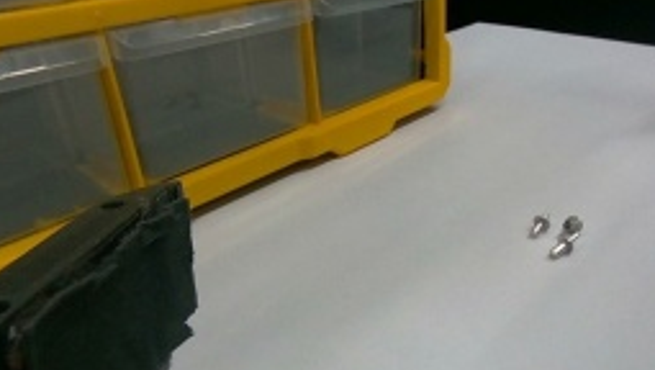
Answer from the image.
What's the distance from my viewpoint to pixel <646, 327> (centimeters)?
21 cm from the camera.
What's the distance from my viewpoint to pixel <479, 199> (centimeters)?
31 cm from the camera.
What's the distance from my viewpoint to pixel <409, 206> (centimeters)?
31 cm from the camera.
What's the distance from my viewpoint to pixel <14, 193> (centimeters)?
26 cm from the camera.
What's the distance from my viewpoint to pixel <196, 317> (centimeters)?
24 cm from the camera.
What's the distance from my viewpoint to pixel <132, 42> (centimeters)?
27 cm from the camera.
